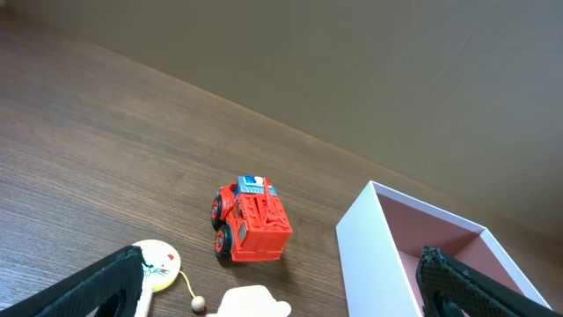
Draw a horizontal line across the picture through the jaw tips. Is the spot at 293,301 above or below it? below
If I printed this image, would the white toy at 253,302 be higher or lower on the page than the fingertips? lower
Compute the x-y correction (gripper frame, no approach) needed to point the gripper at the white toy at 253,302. 2.2 cm left; 12.5 cm down
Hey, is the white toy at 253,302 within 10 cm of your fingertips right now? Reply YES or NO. NO
